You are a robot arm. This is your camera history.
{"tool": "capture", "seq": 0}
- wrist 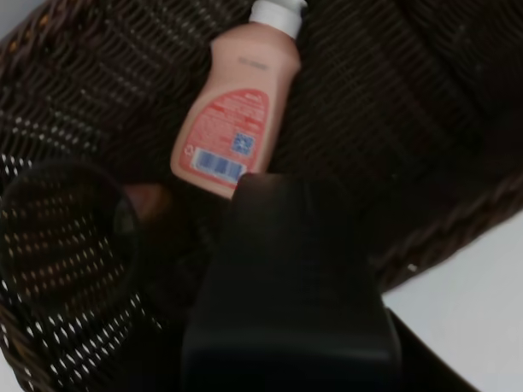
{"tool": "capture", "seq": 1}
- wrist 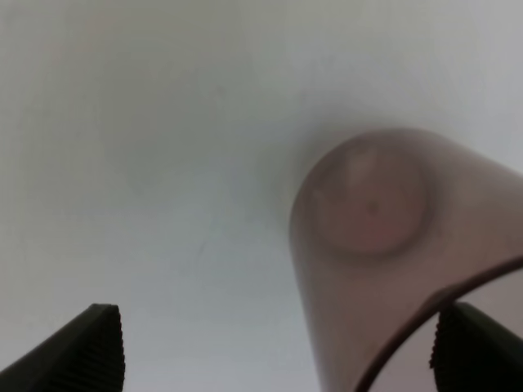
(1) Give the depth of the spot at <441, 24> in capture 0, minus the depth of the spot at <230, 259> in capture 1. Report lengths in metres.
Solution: 0.100
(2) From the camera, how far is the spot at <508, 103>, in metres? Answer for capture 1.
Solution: 0.163
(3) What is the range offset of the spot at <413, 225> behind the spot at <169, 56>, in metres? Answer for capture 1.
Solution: 0.030
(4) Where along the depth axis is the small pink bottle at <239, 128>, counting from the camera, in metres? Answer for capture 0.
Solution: 0.281
